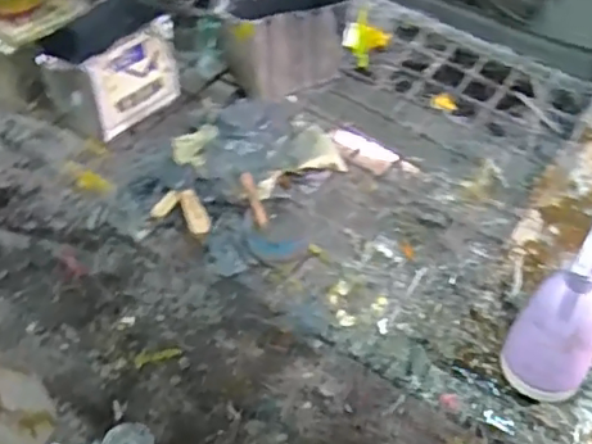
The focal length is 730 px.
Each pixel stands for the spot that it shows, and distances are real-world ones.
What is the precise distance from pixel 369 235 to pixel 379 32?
1.320 feet

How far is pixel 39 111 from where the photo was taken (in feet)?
3.383

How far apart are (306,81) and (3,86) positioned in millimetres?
426

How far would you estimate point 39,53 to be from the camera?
93.3 cm

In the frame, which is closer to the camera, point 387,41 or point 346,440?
point 387,41

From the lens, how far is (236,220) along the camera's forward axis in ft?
2.904

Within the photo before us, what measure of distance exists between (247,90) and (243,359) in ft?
2.424

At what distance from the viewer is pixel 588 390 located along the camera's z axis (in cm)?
76.2

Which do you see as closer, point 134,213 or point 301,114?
point 134,213

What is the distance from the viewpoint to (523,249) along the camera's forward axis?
2.938ft

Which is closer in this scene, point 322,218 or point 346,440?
point 322,218

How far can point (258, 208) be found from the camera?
2.833 feet

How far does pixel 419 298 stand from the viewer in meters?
0.853

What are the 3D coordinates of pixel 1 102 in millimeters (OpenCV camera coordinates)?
(-422, -172, 1051)

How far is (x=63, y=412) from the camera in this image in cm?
152.5

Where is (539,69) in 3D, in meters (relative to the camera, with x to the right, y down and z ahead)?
(0.371, -0.231, 1.104)

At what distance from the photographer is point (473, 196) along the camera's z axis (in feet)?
3.153

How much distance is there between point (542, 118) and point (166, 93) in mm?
537

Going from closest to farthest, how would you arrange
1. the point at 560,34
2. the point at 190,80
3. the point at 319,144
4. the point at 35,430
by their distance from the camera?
1. the point at 319,144
2. the point at 190,80
3. the point at 35,430
4. the point at 560,34

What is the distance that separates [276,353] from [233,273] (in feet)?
2.514

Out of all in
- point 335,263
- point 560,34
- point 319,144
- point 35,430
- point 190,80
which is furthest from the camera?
point 560,34

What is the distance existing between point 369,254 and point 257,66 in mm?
314

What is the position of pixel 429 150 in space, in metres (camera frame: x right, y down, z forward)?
(0.185, -0.099, 1.011)
